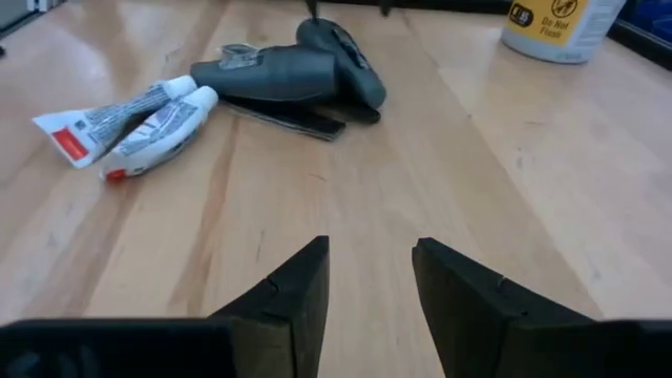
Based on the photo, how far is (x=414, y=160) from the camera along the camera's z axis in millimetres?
239

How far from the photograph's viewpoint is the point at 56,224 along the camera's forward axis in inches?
6.76

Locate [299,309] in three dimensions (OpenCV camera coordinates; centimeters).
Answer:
(-0.7, 2.2, 6.3)

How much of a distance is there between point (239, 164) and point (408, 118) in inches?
5.61

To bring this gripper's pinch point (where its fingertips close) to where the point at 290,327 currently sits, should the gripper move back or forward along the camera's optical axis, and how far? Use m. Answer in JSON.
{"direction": "back", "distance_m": 0.052}

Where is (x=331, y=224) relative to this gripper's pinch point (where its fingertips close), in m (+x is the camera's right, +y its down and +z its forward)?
(-0.014, 0.000, 0.081)

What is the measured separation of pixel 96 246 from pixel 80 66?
8.43 inches

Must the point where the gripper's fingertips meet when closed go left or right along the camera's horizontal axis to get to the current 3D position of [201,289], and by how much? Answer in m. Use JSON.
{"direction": "left", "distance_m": 0.072}

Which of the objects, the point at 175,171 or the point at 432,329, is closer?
the point at 432,329

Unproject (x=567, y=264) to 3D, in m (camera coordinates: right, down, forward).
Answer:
(0.126, 0.040, 0.185)

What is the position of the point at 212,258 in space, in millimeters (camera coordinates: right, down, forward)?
(-61, 33, 167)

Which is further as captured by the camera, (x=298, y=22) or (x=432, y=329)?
(x=298, y=22)

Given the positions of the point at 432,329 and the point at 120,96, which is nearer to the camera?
the point at 432,329

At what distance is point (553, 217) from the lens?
0.210m

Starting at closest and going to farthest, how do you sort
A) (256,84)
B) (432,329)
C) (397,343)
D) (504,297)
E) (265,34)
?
(504,297) → (432,329) → (397,343) → (256,84) → (265,34)

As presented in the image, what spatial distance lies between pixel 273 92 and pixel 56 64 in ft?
0.671

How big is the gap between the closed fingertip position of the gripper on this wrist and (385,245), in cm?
7.6

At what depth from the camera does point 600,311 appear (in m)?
0.165

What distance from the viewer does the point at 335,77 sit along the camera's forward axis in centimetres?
24.4

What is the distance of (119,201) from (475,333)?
19.2 cm

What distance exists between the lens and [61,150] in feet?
0.649

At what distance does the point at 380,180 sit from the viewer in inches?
8.69

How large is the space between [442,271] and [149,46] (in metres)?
0.367

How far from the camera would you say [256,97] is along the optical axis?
0.834ft

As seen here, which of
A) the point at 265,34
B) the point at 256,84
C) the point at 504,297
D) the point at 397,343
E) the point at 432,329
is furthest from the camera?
the point at 265,34

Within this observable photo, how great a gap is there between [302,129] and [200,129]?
0.073 m

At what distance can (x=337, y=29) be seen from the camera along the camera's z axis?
271 mm
